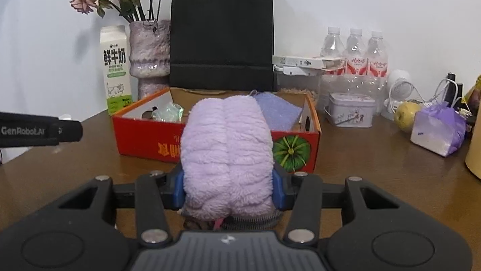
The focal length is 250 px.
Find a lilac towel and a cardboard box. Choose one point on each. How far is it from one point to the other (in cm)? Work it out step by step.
Lilac towel: at (227, 143), depth ≈ 11.7 cm
Cardboard box: at (143, 137), depth ≈ 37.8 cm
Offset in the image plane ≈ 14.0 cm
Depth offset = 37.8 − 11.7 = 26.1 cm
Distance = √(offset in the image plane² + depth offset²) = √(14.0² + 26.1²) = 29.6 cm
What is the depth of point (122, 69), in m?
0.601
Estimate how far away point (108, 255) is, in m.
0.045
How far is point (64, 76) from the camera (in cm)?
83.1
